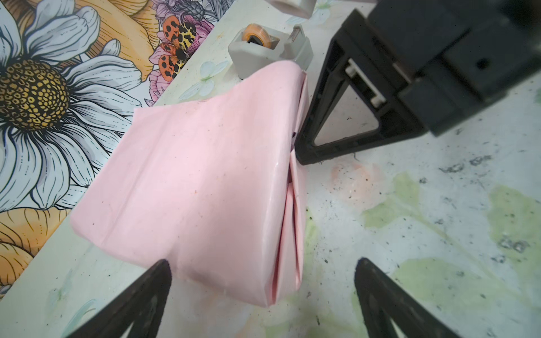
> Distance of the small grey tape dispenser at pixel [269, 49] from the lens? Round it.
Around 26 centimeters.
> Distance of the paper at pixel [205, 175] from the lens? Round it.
Around 14 centimeters.
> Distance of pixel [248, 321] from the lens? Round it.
Around 15 centimeters.
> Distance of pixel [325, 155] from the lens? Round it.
Around 13 centimeters.
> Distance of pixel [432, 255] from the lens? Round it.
Around 13 centimeters.
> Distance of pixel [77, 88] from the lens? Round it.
Around 34 centimeters.
